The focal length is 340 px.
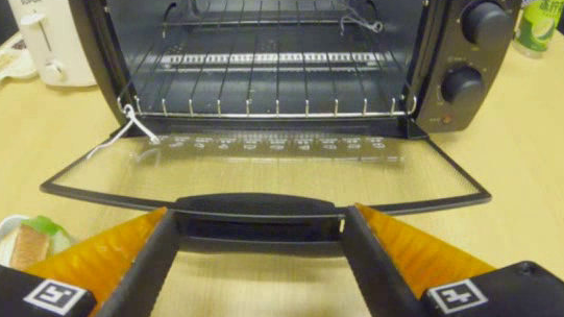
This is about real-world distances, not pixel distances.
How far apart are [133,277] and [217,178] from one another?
0.17 m

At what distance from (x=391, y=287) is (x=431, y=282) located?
12 mm

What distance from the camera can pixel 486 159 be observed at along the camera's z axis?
0.27 m

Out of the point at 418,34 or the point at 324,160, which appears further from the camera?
the point at 324,160

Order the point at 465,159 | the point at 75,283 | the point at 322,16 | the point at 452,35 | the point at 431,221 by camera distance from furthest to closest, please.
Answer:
1. the point at 322,16
2. the point at 465,159
3. the point at 431,221
4. the point at 452,35
5. the point at 75,283

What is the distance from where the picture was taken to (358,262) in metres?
0.13

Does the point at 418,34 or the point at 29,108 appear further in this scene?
the point at 29,108

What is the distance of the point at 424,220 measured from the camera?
0.764 feet

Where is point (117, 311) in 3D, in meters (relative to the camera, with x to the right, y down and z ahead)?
(-0.044, 0.054, 0.078)

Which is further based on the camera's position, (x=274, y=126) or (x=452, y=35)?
(x=274, y=126)

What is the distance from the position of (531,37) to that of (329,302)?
45.5cm

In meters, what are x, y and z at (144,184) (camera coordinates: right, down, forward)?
(-0.110, 0.028, 0.257)

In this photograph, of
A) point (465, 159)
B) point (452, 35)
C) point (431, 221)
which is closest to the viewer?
point (452, 35)

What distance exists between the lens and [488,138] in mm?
293

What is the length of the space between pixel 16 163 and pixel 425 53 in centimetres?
38.1

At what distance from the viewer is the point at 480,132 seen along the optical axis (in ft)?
0.98

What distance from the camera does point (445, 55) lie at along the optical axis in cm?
20.8

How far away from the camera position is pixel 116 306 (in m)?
0.08

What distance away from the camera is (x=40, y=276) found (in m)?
0.07

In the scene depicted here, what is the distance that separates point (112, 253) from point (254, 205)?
0.07 metres

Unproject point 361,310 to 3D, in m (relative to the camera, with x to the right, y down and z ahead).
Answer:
(0.048, 0.111, 0.183)

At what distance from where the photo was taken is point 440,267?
0.320 ft

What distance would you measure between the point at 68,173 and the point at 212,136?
0.14m
